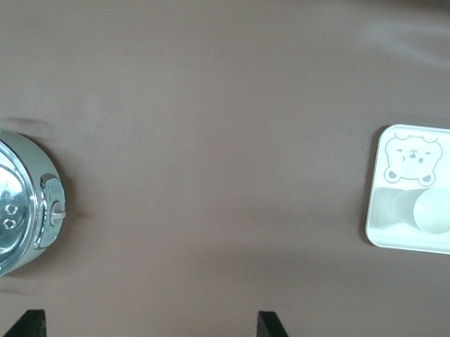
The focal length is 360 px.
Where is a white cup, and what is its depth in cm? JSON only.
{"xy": [432, 210], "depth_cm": 59.2}
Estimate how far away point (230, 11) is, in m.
0.626
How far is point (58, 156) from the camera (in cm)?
65.1
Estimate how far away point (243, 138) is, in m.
0.643
